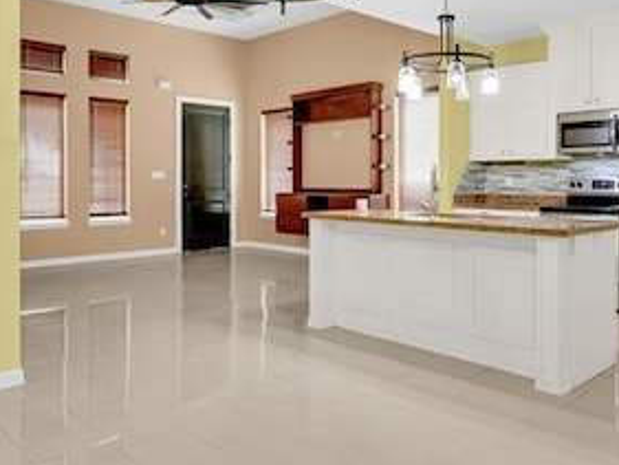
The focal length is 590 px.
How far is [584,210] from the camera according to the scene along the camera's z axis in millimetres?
5245

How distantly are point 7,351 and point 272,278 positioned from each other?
3.48m

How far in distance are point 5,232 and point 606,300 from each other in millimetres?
3531

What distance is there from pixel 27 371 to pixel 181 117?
18.1ft

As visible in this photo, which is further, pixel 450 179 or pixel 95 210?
pixel 95 210

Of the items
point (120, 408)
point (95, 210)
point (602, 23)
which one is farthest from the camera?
point (95, 210)

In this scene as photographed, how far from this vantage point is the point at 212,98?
9.00 meters

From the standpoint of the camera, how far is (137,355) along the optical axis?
4.04m

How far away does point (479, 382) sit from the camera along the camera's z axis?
3336 mm

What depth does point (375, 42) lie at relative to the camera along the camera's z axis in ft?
24.4

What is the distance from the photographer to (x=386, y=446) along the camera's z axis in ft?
8.69

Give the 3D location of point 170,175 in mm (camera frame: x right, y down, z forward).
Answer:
(-1944, -878, 8623)

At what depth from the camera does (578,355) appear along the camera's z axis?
327 cm

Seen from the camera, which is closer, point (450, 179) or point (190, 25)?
point (450, 179)

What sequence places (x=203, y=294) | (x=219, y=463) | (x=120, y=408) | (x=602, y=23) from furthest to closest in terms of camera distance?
1. (x=203, y=294)
2. (x=602, y=23)
3. (x=120, y=408)
4. (x=219, y=463)

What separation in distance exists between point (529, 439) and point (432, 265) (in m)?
1.35

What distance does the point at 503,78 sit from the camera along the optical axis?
231 inches

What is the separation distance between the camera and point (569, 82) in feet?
17.2

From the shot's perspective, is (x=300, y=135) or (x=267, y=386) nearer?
(x=267, y=386)

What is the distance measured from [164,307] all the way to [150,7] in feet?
14.5

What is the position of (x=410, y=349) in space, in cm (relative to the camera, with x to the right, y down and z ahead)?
(69, 75, 397)

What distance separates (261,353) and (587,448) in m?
2.09

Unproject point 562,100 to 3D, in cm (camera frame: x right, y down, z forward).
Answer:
(244, -127, 530)
